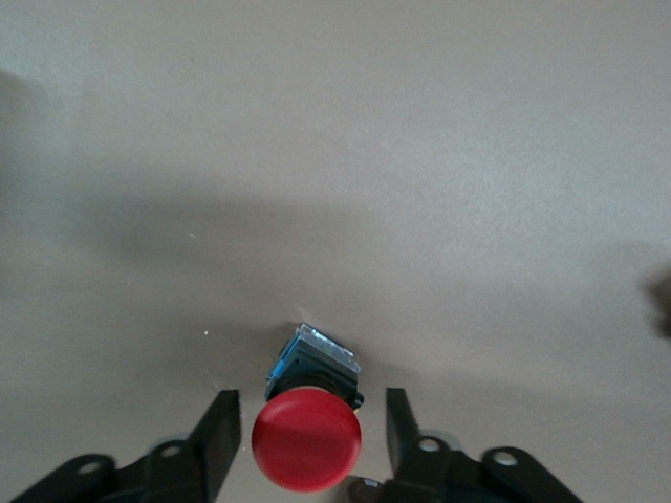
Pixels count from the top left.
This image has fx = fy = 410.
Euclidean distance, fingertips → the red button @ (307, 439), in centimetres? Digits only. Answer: 2.7
